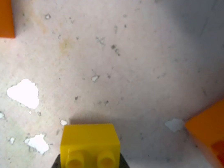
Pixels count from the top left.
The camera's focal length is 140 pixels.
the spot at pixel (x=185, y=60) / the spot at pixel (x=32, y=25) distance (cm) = 9.3
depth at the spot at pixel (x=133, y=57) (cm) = 8.8
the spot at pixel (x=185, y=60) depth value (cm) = 9.3
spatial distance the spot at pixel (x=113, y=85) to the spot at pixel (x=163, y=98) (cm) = 3.3
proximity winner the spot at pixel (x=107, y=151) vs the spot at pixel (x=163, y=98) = spot at pixel (x=107, y=151)
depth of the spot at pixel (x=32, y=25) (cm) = 7.6
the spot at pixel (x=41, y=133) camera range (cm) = 9.3
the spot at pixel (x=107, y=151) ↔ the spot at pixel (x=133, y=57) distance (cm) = 5.2
